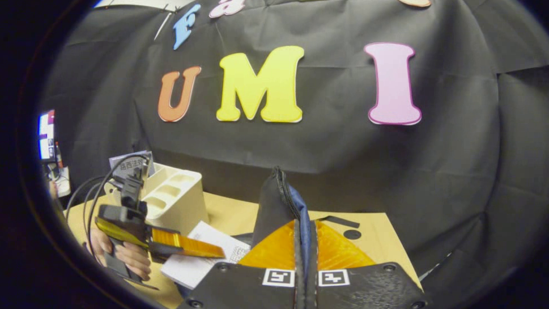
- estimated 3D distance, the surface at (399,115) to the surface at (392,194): 0.304 meters
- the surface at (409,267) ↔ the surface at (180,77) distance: 1.227 meters
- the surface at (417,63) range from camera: 0.365 meters
